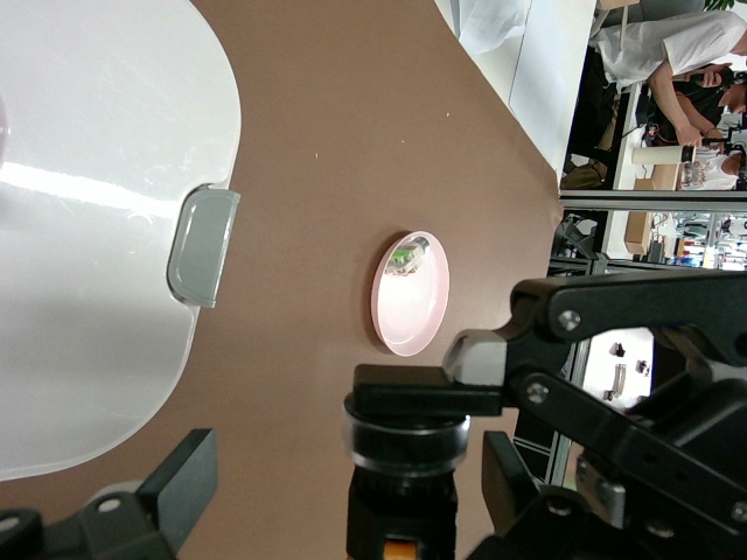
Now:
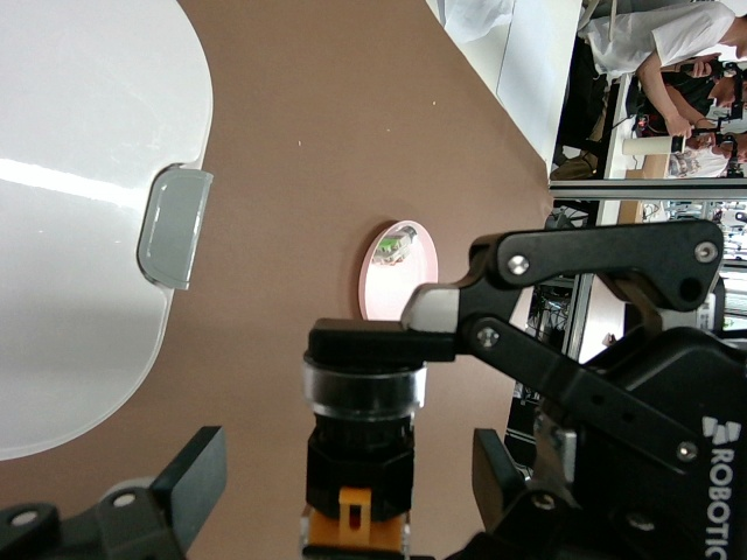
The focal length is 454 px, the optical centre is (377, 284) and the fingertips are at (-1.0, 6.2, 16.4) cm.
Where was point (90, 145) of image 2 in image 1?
[125, 167]
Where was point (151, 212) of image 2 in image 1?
[180, 234]
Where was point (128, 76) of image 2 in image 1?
[163, 100]
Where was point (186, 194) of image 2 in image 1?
[214, 214]
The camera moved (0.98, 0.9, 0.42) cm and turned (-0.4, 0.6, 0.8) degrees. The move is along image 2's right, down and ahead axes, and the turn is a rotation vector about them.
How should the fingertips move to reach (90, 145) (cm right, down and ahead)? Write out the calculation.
Match in image 1: (125, 167)
Lens distortion: small
Corrected for the turn = (125, 167) rotated by (0.4, -0.6, -0.8) degrees = (117, 167)
Shift in x = 117 - 90 = 27 px
Pixels from centre = 117 - 377 = -260 px
Depth = (focal length * move right - pixels from centre * move ahead) / shift = (454 * 0.98 - (-260) * 0.42) / 27 = (444.92 - (-109.2)) / 27 = 554.12 / 27 = 20.5 cm
Right of the camera ~ -13.1 cm
Down from the camera ~ -6.4 cm
From the fingertips = (right, down, depth) - fingertips = (-13.1, -6.4, 20.5) - (-1.0, 6.2, 16.4) = (-12.1, -12.6, 4.1) cm
Between the fingers? no
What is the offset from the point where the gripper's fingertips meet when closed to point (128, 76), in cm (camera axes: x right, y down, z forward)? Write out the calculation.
Match in image 1: (163, 100)
Lens distortion: small
Corrected for the turn = (163, 100) rotated by (0.4, -0.6, -0.8) degrees = (154, 98)
Shift in x = 154 - 128 = 26 px
Pixels from centre = 154 - 377 = -223 px
Depth = (focal length * move right - pixels from centre * move ahead) / shift = (454 * 0.98 - (-223) * 0.42) / 26 = (444.92 - (-93.66)) / 26 = 538.58 / 26 = 20.7 cm
Right of the camera ~ -11.5 cm
Down from the camera ~ -9.6 cm
From the fingertips = (right, down, depth) - fingertips = (-11.5, -9.6, 20.7) - (-1.0, 6.2, 16.4) = (-10.5, -15.8, 4.3) cm
Between the fingers? no
